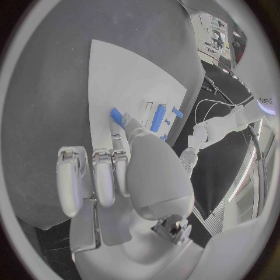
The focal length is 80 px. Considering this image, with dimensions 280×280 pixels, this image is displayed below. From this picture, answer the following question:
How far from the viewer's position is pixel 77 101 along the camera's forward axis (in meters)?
0.09

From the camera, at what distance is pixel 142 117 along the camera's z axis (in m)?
0.18

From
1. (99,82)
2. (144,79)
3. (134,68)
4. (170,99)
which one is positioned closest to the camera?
(99,82)

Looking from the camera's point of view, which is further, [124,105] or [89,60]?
[124,105]

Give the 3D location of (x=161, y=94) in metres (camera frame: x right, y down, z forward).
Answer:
(0.068, -0.102, 0.200)

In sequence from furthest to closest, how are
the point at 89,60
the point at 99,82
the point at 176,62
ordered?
the point at 176,62 > the point at 99,82 > the point at 89,60

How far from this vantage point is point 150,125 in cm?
21.7

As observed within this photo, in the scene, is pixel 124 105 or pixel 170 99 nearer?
pixel 124 105

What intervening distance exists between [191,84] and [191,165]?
34.7cm

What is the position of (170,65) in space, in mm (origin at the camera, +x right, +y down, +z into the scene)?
(86, -158, 162)

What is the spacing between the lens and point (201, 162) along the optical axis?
0.81 m

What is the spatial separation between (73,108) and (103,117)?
5.0cm

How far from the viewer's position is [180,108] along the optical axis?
1.230 feet

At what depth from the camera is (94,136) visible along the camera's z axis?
13.1 cm

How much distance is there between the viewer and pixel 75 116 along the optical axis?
93 mm

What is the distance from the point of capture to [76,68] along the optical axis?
64mm

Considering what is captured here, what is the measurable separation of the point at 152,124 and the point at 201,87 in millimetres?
796

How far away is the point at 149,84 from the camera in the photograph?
15.4 cm

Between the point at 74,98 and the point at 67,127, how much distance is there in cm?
3.7

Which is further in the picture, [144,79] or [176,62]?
[176,62]

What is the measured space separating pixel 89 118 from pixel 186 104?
542 millimetres

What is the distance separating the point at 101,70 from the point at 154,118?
0.15 meters

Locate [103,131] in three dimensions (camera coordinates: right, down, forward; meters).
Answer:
(-0.064, -0.011, 0.140)
